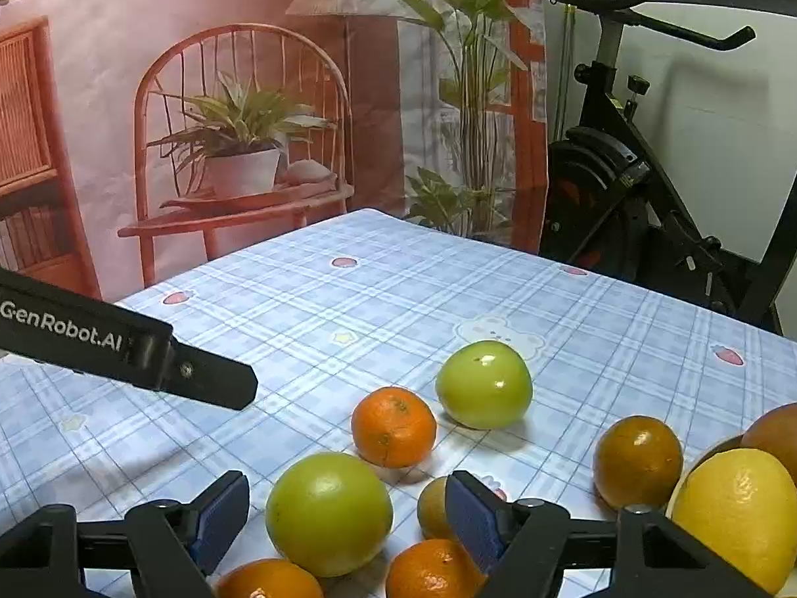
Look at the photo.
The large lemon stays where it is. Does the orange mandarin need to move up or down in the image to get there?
down
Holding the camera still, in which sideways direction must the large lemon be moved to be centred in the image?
left
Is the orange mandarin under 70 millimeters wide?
yes
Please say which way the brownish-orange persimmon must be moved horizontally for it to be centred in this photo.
left
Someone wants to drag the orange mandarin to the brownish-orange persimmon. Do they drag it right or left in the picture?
right
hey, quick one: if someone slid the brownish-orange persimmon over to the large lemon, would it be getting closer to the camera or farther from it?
closer
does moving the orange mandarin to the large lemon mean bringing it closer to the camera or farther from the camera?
closer
